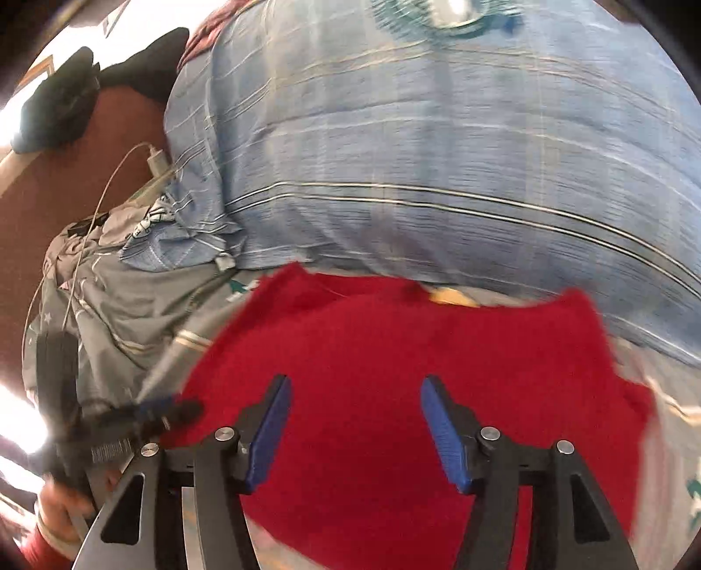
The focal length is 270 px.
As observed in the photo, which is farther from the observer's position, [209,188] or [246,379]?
[209,188]

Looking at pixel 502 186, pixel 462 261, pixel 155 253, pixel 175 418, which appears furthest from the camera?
pixel 155 253

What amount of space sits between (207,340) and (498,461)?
1.058 ft

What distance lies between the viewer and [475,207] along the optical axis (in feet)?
0.716

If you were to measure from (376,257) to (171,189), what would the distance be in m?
0.383

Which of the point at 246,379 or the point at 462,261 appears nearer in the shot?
the point at 246,379

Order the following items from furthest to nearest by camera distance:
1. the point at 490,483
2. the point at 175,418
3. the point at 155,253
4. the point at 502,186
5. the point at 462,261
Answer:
the point at 155,253, the point at 462,261, the point at 502,186, the point at 175,418, the point at 490,483

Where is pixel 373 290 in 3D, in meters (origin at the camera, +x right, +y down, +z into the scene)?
(0.023, -0.020, 0.291)

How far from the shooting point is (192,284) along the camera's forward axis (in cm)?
36.2

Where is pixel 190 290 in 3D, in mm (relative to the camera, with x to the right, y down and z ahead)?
(-247, -29, 358)

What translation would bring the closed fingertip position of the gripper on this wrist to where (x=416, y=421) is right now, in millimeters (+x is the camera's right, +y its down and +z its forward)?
(42, 38, 36)

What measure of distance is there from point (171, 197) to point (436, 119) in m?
0.420

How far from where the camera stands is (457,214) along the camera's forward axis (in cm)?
23.0

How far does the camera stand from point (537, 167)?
17.1 cm

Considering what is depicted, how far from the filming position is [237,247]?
1.303ft

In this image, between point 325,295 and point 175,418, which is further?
point 325,295

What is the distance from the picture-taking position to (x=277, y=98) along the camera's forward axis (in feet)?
0.818

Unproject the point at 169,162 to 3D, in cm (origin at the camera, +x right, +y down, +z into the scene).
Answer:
(-40.7, -32.9, 43.1)

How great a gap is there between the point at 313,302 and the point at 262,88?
0.966 feet

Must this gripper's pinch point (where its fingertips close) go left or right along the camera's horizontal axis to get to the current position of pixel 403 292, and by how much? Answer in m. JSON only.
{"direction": "right", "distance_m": 0.054}

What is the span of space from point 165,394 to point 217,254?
22.8cm

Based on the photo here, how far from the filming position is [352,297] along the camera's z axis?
0.258 m

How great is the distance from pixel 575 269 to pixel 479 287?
0.112 meters

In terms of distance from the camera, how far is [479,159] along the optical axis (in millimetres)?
194

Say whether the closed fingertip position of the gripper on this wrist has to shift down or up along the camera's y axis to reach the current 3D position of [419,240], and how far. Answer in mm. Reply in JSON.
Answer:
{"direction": "up", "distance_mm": 108}

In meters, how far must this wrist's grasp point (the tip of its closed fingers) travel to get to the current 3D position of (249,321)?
0.162

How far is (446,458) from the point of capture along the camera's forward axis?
0.076m
